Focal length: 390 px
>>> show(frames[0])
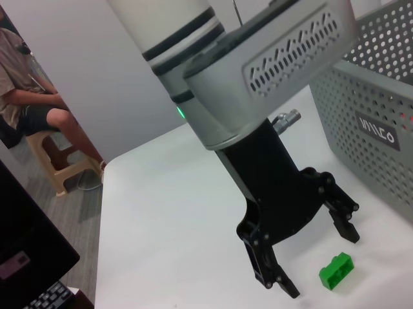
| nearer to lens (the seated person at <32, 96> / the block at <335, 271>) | the block |
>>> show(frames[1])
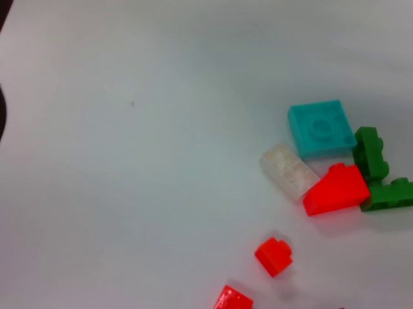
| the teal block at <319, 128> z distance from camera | 0.23 metres |
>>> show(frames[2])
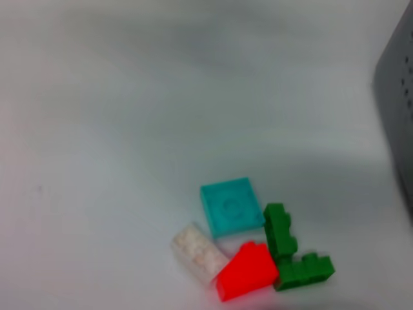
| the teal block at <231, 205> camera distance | 0.23 metres |
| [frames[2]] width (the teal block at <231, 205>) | 0.03 metres |
